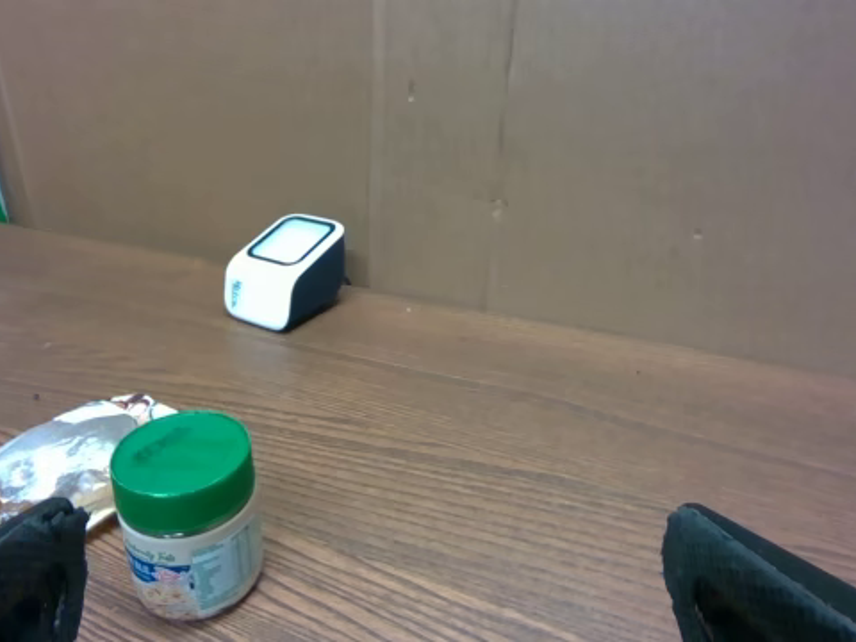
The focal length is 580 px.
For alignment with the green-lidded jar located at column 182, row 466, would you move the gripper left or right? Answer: left
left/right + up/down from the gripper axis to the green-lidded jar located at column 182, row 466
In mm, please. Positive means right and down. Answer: [-97, 103]
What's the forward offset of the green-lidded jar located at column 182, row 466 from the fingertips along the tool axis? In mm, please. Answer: 144
